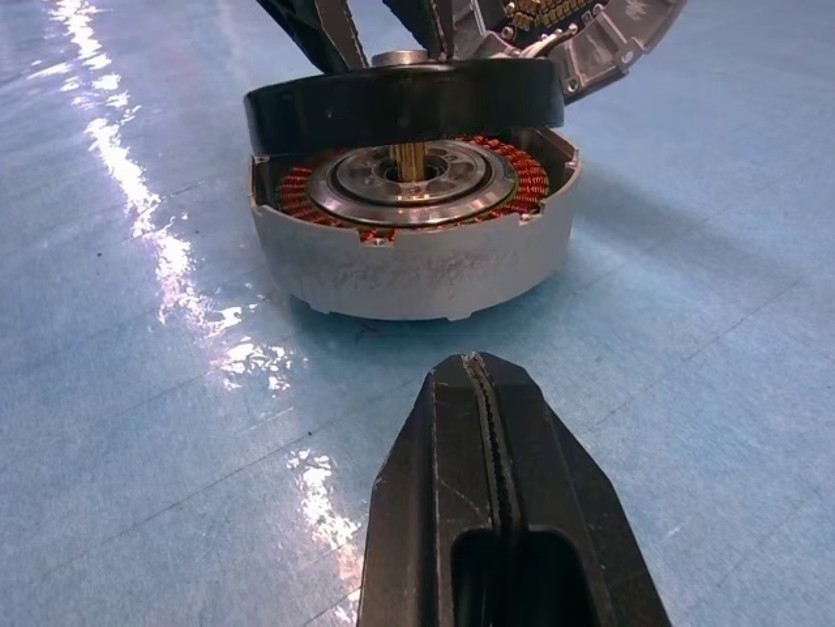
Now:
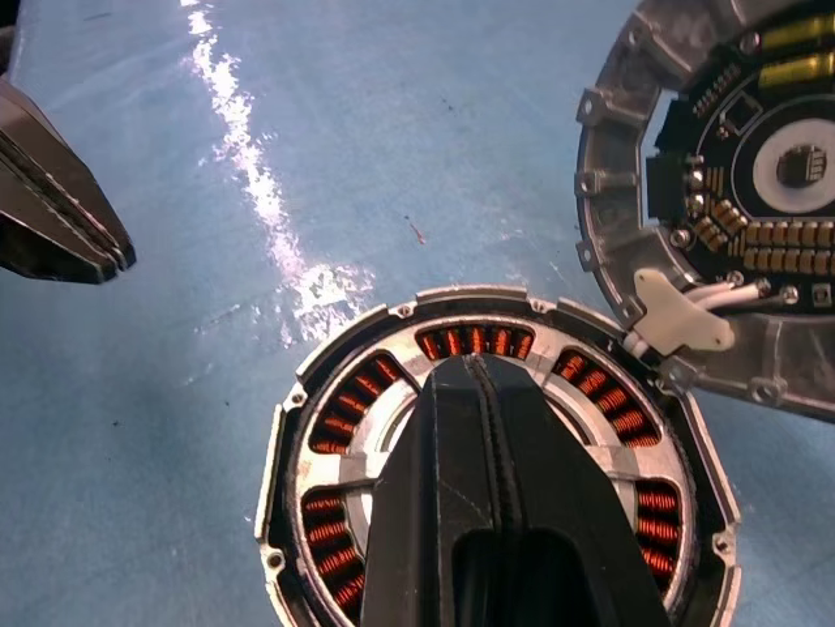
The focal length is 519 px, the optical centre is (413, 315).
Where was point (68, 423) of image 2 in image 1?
[49, 257]
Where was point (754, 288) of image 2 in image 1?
[553, 35]
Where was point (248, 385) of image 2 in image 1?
[207, 217]
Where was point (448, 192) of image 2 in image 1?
hidden
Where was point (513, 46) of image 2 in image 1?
[396, 33]
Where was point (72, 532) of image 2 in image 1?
[65, 311]
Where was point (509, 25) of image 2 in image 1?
[391, 22]
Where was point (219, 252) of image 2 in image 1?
[170, 155]
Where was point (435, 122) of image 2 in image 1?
hidden
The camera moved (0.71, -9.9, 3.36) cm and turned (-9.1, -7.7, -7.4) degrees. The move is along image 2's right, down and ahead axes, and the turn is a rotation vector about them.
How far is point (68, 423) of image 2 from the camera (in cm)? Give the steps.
In image 1: (49, 257)
Lens distortion: small
Without the rotation = (49, 257) rotated by (9.1, 7.7, 7.4) degrees = (149, 139)
Disparity in y = 139 - 423 = -284 px
Pixels from centre = 139 - 315 = -176 px
Depth = (focal length * move down - pixels from centre * move ahead) / disparity = (519 * (-9.9) - (-176) * 3.36) / (-284) = (-5138.1 - (-591.36)) / (-284) = -4546.74 / (-284) = 16.0 cm
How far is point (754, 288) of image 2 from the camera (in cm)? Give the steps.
In image 1: (553, 35)
Lens distortion: small
Without the rotation = (553, 35) rotated by (9.1, 7.7, 7.4) degrees = (699, -73)
Disparity in y = -73 - 288 = -361 px
Pixels from centre = -73 - 315 = -388 px
Depth = (focal length * move down - pixels from centre * move ahead) / disparity = (519 * (-9.9) - (-388) * 3.36) / (-361) = (-5138.1 - (-1303.68)) / (-361) = -3834.42 / (-361) = 10.6 cm
